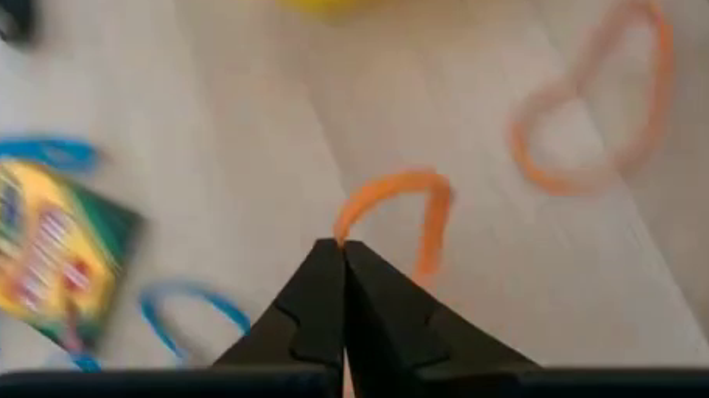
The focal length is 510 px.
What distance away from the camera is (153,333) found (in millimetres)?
225

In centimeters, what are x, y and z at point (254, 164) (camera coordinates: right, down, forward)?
(-4.5, -1.6, 22.0)

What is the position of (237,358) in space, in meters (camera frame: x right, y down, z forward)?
(-0.014, 0.019, 0.060)

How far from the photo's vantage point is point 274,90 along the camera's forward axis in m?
0.22

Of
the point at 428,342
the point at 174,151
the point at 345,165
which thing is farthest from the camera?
the point at 174,151

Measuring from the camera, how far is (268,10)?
0.740 feet

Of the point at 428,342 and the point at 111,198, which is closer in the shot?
the point at 428,342

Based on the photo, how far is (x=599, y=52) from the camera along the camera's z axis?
0.619ft

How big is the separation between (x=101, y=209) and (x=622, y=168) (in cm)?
21.7

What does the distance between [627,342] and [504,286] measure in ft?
0.13

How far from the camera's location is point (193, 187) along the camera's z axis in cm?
22.7

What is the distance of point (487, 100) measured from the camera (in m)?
0.20

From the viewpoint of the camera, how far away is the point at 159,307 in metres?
0.23

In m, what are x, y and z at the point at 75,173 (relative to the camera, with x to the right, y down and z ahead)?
(-0.143, -0.013, 0.244)

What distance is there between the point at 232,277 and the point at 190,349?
38 millimetres

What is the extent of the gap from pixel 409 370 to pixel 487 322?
0.441 ft

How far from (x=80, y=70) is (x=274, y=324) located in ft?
0.80

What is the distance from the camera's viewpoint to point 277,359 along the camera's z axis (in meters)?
0.06

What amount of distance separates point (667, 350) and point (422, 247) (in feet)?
0.28

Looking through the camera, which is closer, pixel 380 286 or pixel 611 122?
pixel 380 286

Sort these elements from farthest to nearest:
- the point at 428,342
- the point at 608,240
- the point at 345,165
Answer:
the point at 345,165, the point at 608,240, the point at 428,342

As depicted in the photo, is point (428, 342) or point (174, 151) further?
point (174, 151)

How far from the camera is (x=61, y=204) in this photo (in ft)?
0.76
